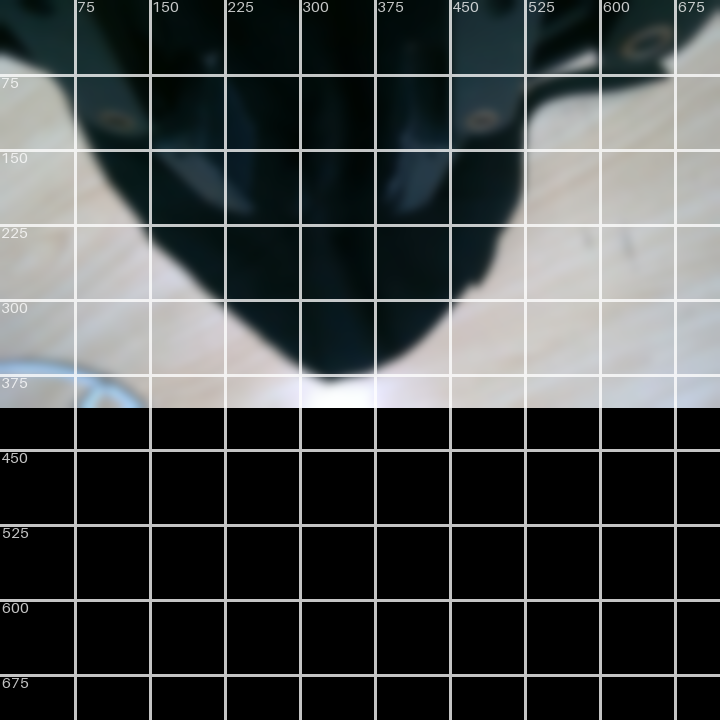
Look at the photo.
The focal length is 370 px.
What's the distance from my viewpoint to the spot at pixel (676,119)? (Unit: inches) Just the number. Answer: 7.3
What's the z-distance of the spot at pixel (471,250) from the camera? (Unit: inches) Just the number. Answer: 6.8
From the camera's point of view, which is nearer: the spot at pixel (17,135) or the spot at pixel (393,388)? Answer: spot at pixel (17,135)
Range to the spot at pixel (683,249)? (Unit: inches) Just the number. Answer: 8.6
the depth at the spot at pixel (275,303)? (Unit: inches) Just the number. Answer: 7.4
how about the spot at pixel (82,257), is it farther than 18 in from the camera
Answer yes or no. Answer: No.
